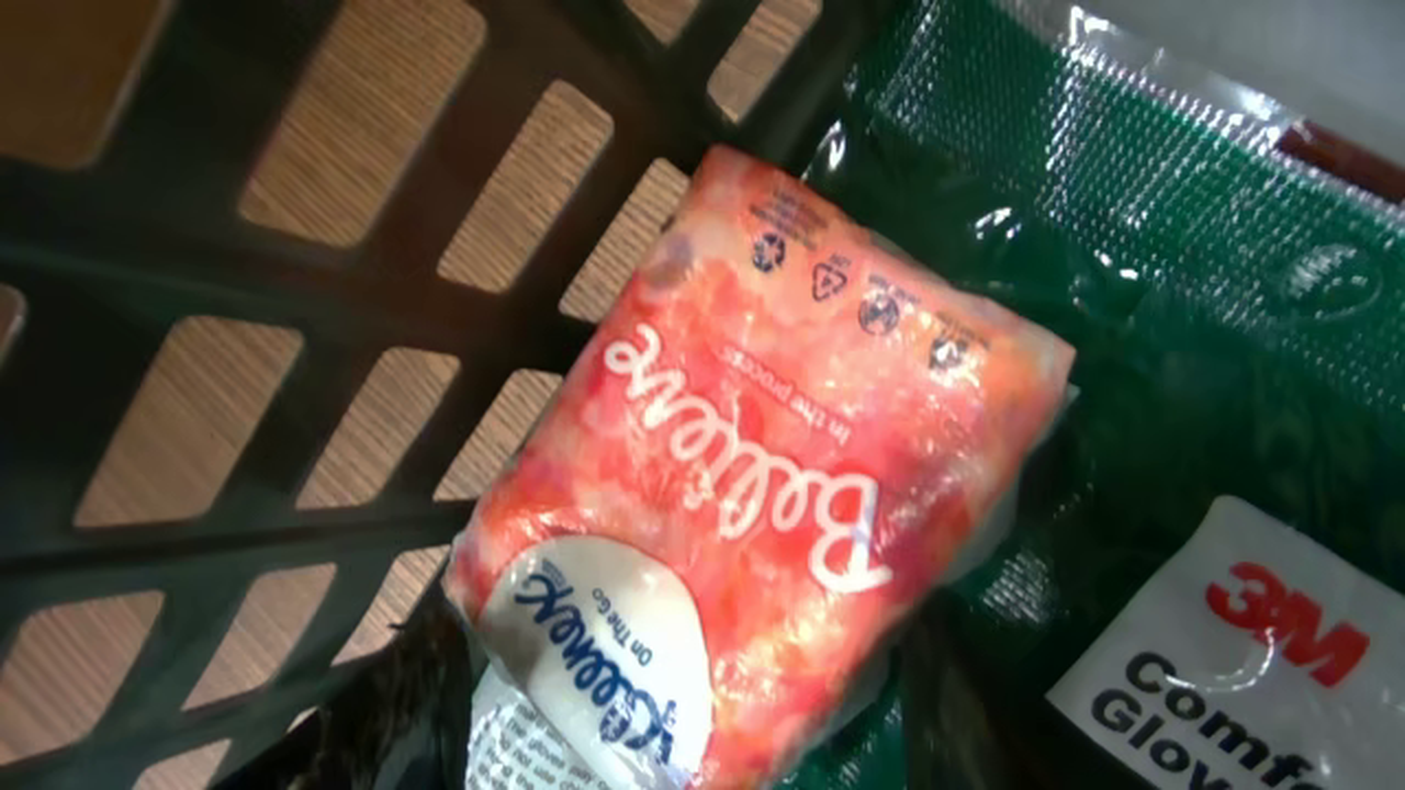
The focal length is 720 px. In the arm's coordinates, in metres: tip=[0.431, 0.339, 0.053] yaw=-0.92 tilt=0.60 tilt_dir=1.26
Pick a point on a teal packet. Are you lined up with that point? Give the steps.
Teal packet: pixel (1050, 156)
Where the gripper would land, going straight down: (697, 647)
Error right in the picture ≈ 0.044 m
Error up in the picture ≈ 0.068 m
Picture right, in the arm's axes = (cos(yaw), sin(yaw)) = (cos(-0.92), sin(-0.92)) = (0.606, -0.796)
Picture up, in the arm's axes = (-sin(yaw), cos(yaw)) = (0.796, 0.606)
Move = error right × picture right + error up × picture up = 0.044 × (0.606, -0.796) + 0.068 × (0.796, 0.606) = (0.081, 0.006) m
Target = tip + move = (0.431, 0.339) + (0.081, 0.006) = (0.512, 0.345) m
Length of the move = √(0.081² + 0.006²) = 0.081 m
Lined up (within 0.02 m)? 0.081 ≥ 0.02, so no
